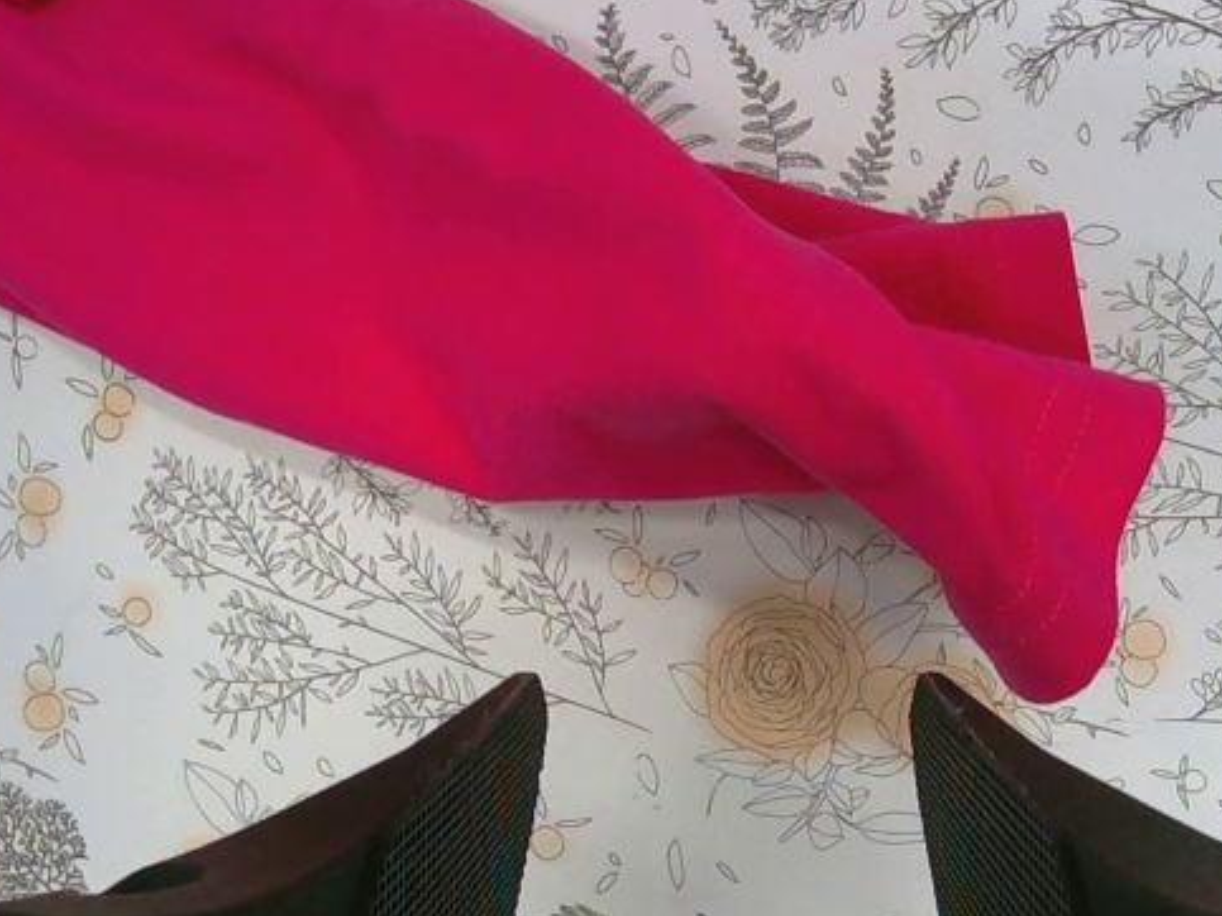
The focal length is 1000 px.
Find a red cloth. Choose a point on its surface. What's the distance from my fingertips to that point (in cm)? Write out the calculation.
Where the fingertips would meet: at (725, 696), depth ≈ 14.9 cm
Red cloth: at (287, 178), depth ≈ 24.3 cm
Ahead = object depth - fingertip depth = 24.3 - 14.9 = 9.4 cm
Right of the fingertips ≈ -10.9 cm
Down from the fingertips ≈ -11.5 cm
Straight-line distance = √(ahead² + right² + down²) = √(9.4² + (-10.9)² + (-11.5)²) = 18.4 cm
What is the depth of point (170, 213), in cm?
24.2
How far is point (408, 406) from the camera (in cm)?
23.4
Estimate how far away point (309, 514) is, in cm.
26.6
